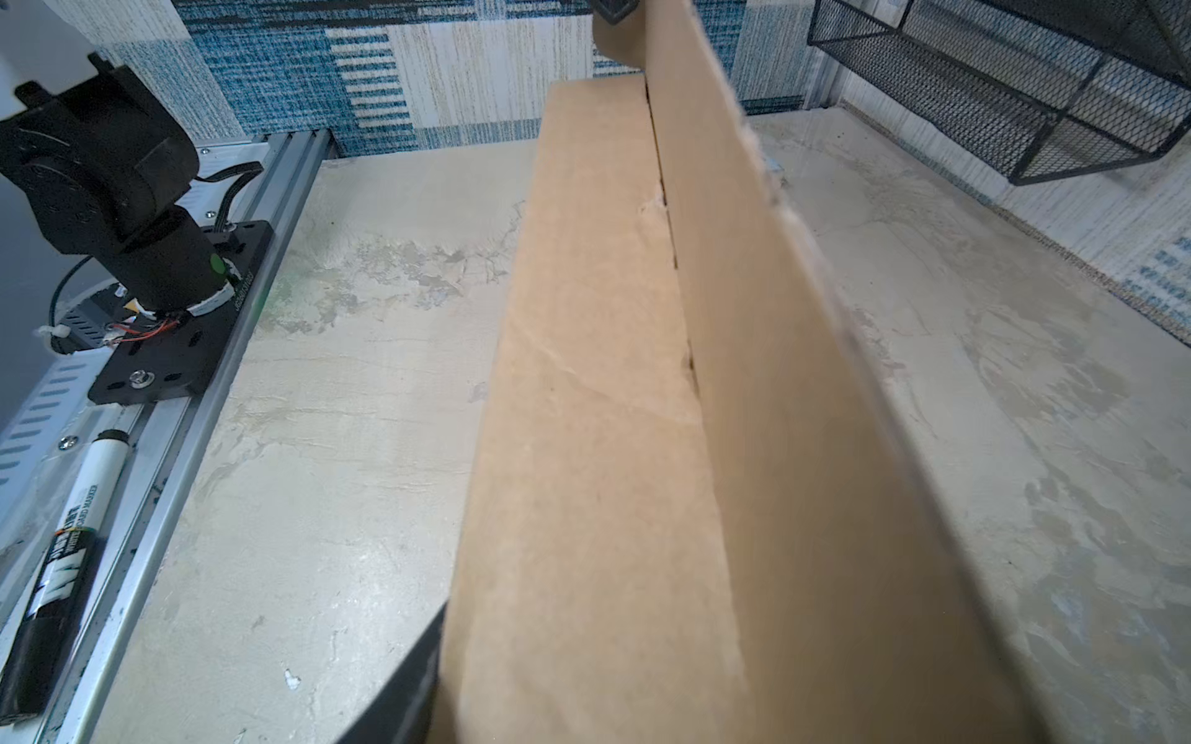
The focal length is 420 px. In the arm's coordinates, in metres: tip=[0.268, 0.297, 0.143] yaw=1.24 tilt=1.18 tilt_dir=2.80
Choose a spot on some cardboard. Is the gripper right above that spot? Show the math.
Cardboard: at (593, 451)
Spot straight below the gripper: (584, 606)
Gap right in the picture ≈ 0.001 m
Gap up in the picture ≈ 0.021 m
Picture right, in the arm's axes = (cos(yaw), sin(yaw)) = (cos(1.24), sin(1.24)) = (0.325, 0.946)
Picture up, in the arm's axes = (-sin(yaw), cos(yaw)) = (-0.946, 0.325)
Move = gap right * picture right + gap up * picture up = 0.001 * (0.325, 0.946) + 0.021 * (-0.946, 0.325) = (-0.020, 0.008) m
New position = tip + move = (0.268, 0.297) + (-0.020, 0.008) = (0.248, 0.305) m
Length of the move = sqrt((-0.020)^2 + 0.008^2) = 0.022 m
Lined up (within 0.02 m)? 0.022 >= 0.02, so no
